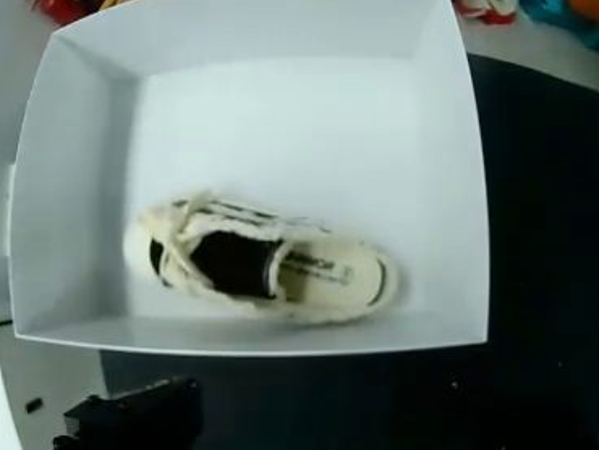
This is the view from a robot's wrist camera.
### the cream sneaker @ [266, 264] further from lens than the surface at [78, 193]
No

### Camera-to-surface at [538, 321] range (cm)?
32.0 cm

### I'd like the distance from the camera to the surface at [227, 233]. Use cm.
29.1 cm

